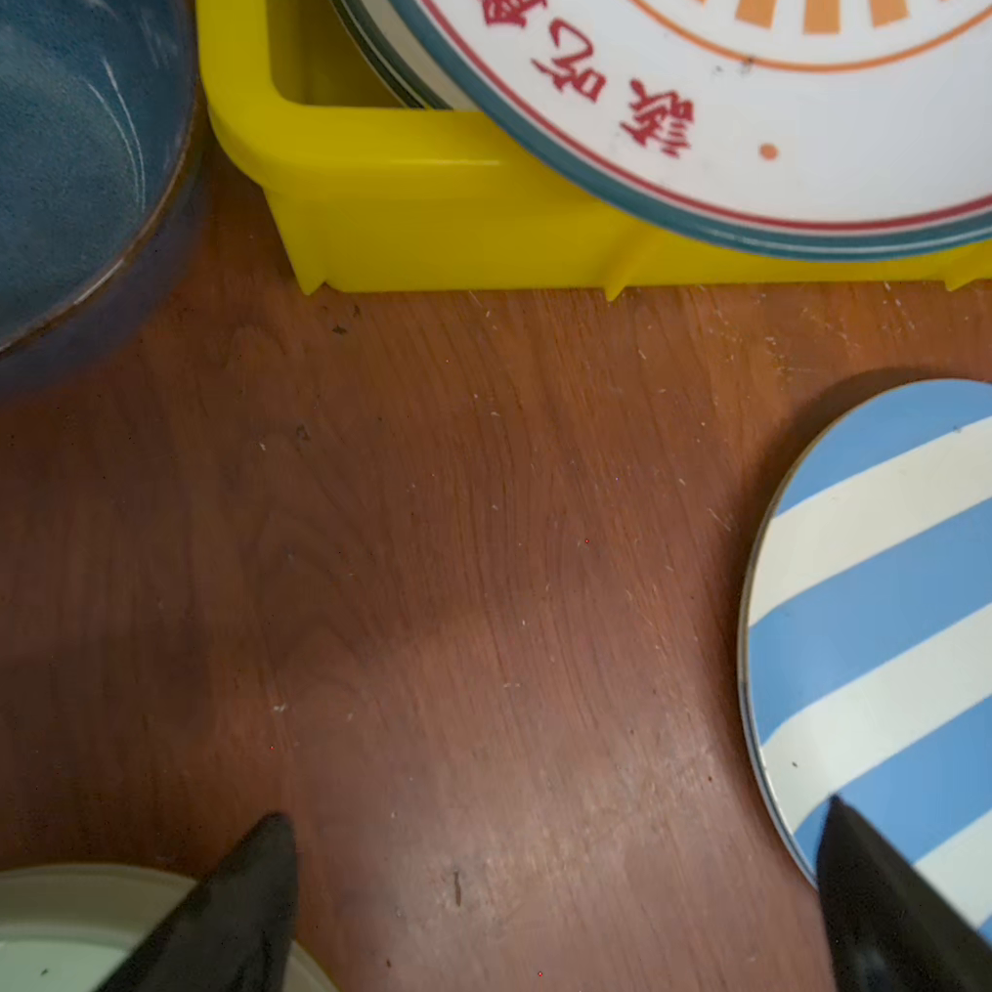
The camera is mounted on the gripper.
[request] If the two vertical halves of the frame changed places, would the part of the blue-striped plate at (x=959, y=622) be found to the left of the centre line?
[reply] yes
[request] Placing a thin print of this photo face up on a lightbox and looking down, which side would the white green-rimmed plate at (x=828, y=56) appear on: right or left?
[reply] right
